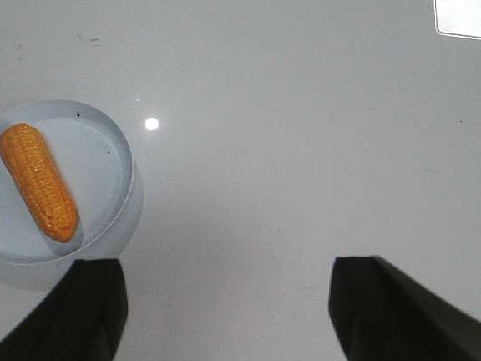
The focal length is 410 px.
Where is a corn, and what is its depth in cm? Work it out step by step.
Position in the image: (22, 148)
Edges: (11, 126), (68, 240)
Span in pixels = sqrt((68 - 11)^2 + (240 - 126)^2) = 127 px
Real span ≈ 13.0 cm
Depth = focal length * real span / span in pixels = 410 * 13.0 / 127 = 42.0 cm
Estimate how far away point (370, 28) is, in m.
0.52
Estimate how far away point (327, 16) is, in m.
0.53
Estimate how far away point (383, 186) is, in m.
0.44
